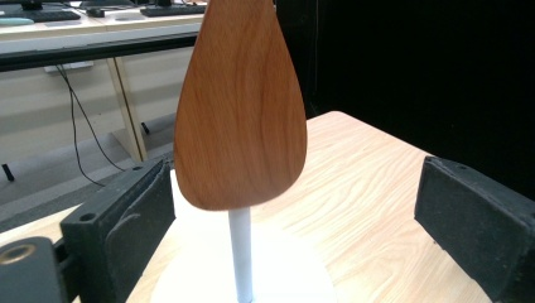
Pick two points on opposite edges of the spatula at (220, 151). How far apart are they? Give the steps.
True size ≈ 7.4 cm
Endpoints: (174, 151), (305, 151)
Size in the image = 305 - 174 = 131 px
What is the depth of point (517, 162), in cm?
104.7
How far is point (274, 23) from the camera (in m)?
0.12
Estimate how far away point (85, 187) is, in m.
1.38
